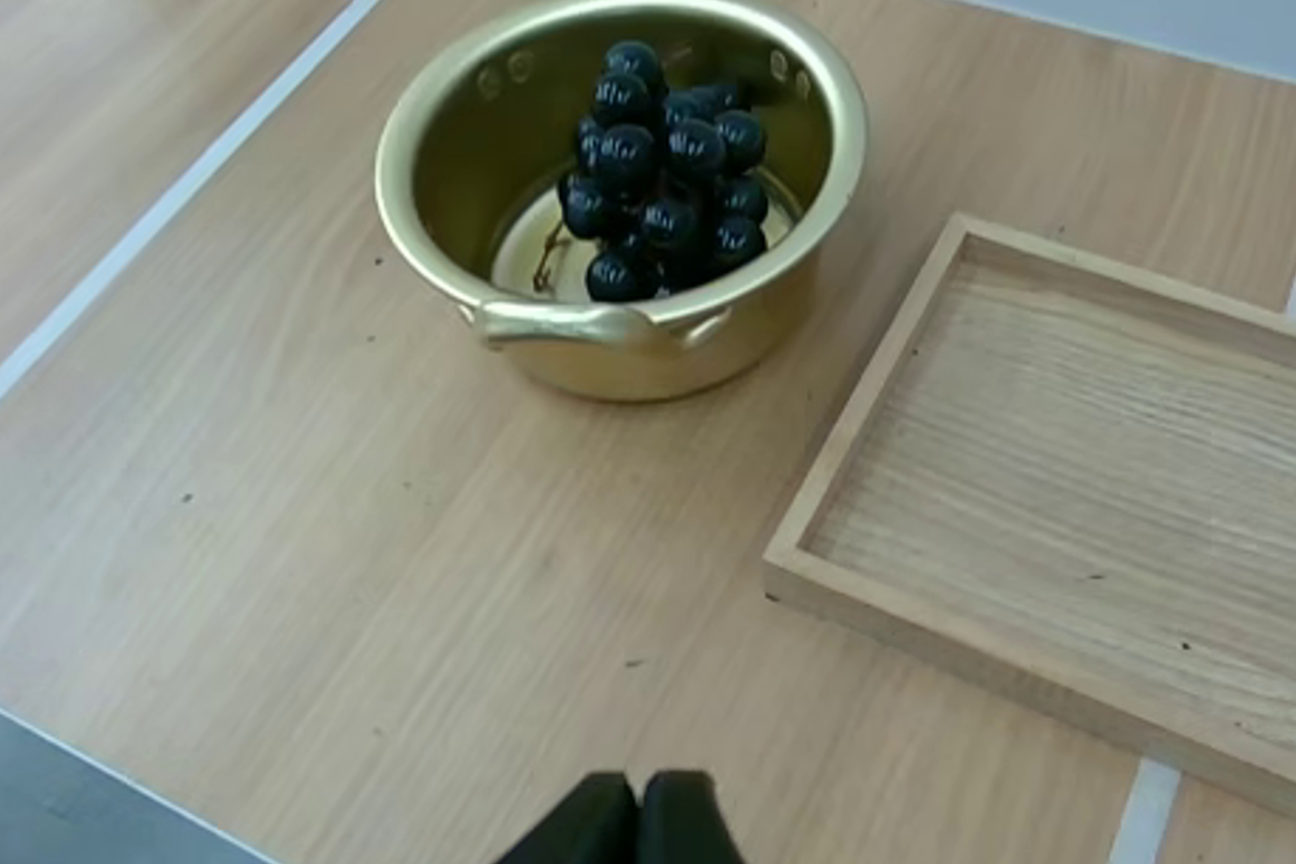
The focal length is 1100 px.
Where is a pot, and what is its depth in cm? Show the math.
Location: (472, 153)
Edges: (494, 20), (787, 330)
Apparent span = sqrt((787 - 494)^2 + (330 - 20)^2) = 427 px
True span: about 16.0 cm
Distance = focal length * true span / apparent span = 1100 * 16.0 / 427 = 41.2 cm
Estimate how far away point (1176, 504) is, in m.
0.358
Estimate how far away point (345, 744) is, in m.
0.344
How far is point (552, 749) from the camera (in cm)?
33.9
